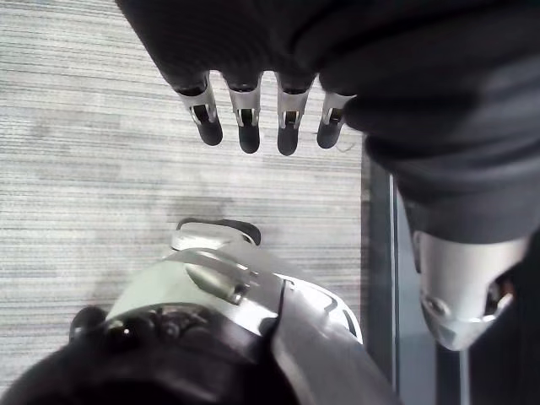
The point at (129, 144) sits 0.53 m from the camera.
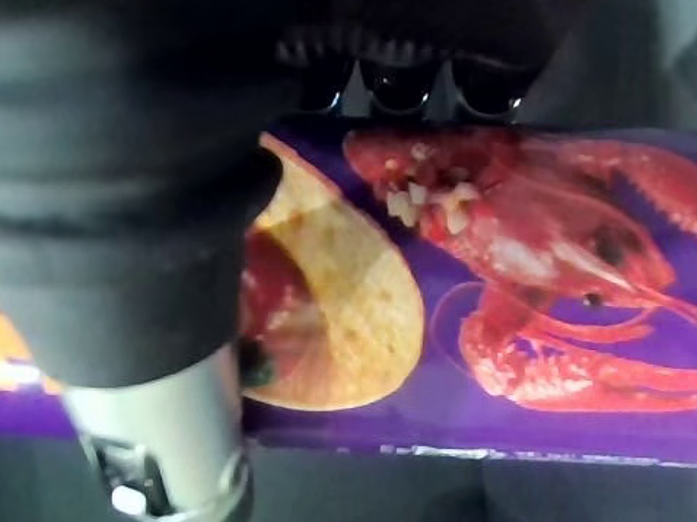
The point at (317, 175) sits 0.08 m from the camera.
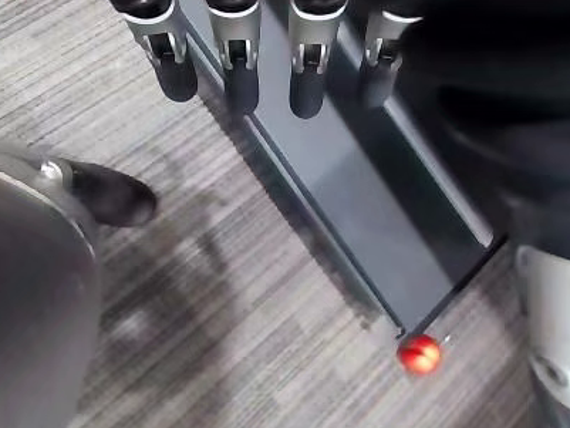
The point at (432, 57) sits 0.07 m from the camera.
